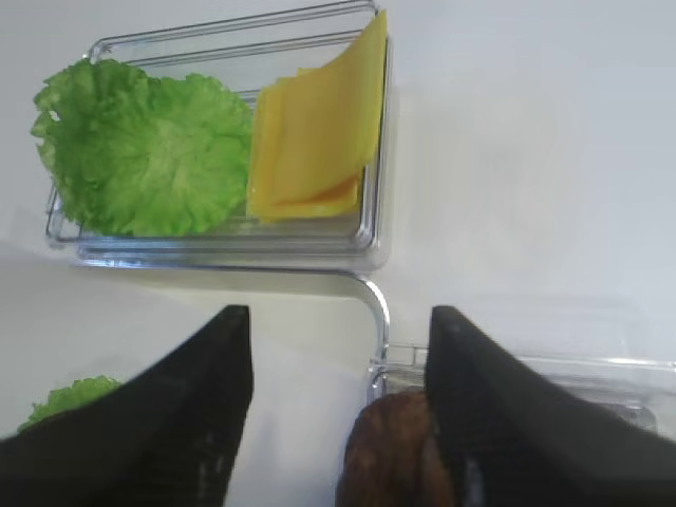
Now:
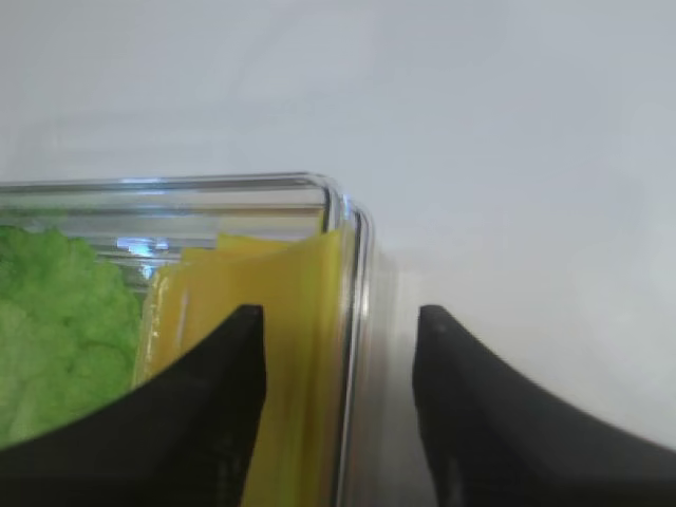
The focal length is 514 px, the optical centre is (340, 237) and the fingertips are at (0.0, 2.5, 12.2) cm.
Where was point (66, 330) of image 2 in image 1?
[203, 129]
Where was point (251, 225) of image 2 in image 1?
[321, 55]
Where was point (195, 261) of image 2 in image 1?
[285, 82]
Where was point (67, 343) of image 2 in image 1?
[204, 136]
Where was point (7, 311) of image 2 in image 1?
[162, 123]
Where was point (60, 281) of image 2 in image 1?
[198, 103]
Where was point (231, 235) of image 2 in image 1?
[307, 66]
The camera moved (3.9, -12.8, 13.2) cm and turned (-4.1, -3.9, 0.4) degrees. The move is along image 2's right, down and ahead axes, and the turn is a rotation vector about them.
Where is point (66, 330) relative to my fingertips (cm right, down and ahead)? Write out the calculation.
Same point in image 1: (203, 129)
Lens distortion: small
Without the rotation = (203, 129) rotated by (4.1, 3.9, -0.4) degrees = (237, 93)
Parallax in y = 93 - 330 = -237 px
Pixels from centre = 93 - 237 = -144 px
Depth = (focal length * move down - pixels from centre * move ahead) / parallax = (514 * (-12.8) - (-144) * 13.2) / (-237) = (-6579.2 - (-1900.8)) / (-237) = -4678.4 / (-237) = 19.7 cm
Right of the camera = (x - centre x) * depth / focal length = (66 - 340) * 19.7 / 514 = -10.5 cm
Down from the camera = (y - centre y) * depth / focal length = (330 - 237) * 19.7 / 514 = 3.6 cm
From the fingertips = (right, down, depth) - fingertips = (-10.5, 3.6, 19.7) - (0.0, 2.5, 12.2) = (-10.5, 1.1, 7.5) cm
Between the fingers? no
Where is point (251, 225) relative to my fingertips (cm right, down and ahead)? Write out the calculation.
Same point in image 1: (321, 55)
Lens distortion: small
Without the rotation = (321, 55) rotated by (4.1, 3.9, -0.4) degrees = (355, 13)
Parallax in y = 13 - 225 = -212 px
Pixels from centre = 13 - 237 = -224 px
Depth = (focal length * move down - pixels from centre * move ahead) / parallax = (514 * (-12.8) - (-224) * 13.2) / (-212) = (-6579.2 - (-2956.8)) / (-212) = -3622.4 / (-212) = 17.1 cm
Right of the camera = (x - centre x) * depth / focal length = (251 - 340) * 17.1 / 514 = -3.0 cm
Down from the camera = (y - centre y) * depth / focal length = (225 - 237) * 17.1 / 514 = -0.4 cm
From the fingertips = (right, down, depth) - fingertips = (-3.0, -0.4, 17.1) - (0.0, 2.5, 12.2) = (-3.0, -2.9, 4.9) cm
Between the fingers? no
